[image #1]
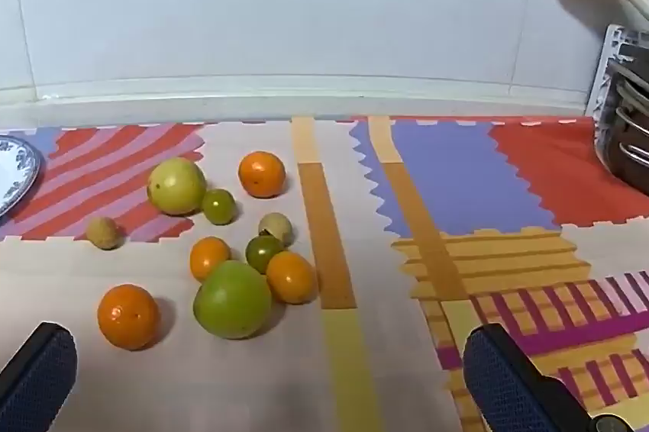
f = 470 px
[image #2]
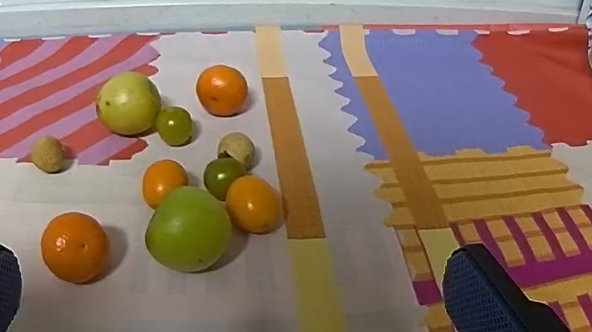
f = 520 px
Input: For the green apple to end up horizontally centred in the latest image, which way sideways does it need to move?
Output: Right
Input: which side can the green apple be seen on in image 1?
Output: Left
